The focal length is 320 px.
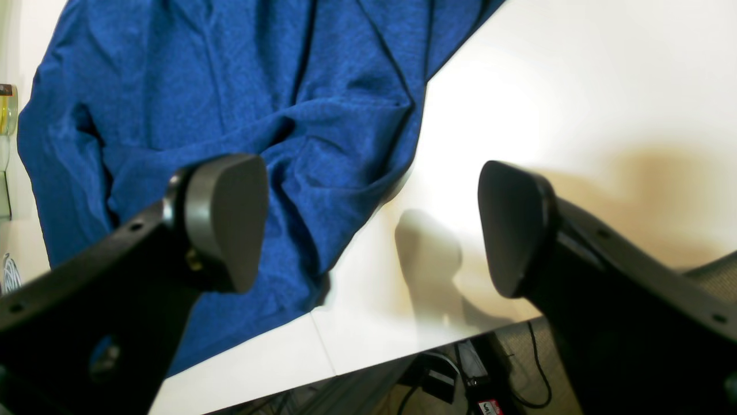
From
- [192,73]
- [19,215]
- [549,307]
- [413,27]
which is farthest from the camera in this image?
[19,215]

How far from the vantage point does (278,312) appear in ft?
0.751

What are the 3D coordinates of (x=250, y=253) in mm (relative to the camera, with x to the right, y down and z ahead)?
(-32, 12, 85)

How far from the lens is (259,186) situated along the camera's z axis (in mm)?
90

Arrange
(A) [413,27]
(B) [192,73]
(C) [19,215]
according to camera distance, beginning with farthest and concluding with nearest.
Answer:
(C) [19,215] → (B) [192,73] → (A) [413,27]

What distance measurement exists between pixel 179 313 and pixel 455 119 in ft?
0.490

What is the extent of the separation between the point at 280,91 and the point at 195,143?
102 mm

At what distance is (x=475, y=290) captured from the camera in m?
0.168

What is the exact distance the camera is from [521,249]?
0.076 meters

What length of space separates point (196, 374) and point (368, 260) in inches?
8.73

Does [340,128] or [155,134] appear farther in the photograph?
[155,134]

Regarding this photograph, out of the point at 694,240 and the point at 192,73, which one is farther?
the point at 192,73

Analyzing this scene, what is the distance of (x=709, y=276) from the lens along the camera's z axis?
0.402 feet

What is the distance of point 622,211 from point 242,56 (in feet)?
0.843

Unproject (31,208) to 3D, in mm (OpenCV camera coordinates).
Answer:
(-531, 1, 487)

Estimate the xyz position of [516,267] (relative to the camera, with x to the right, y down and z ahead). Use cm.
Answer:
(3.6, 1.5, 7.8)

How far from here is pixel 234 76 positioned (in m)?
0.245

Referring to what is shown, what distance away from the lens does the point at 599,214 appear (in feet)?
0.459

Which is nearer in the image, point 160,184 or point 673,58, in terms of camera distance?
point 673,58

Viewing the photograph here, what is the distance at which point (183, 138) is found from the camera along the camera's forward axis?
0.283 meters

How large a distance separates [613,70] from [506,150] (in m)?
0.053

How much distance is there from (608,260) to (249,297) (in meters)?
0.244

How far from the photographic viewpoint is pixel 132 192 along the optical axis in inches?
12.79
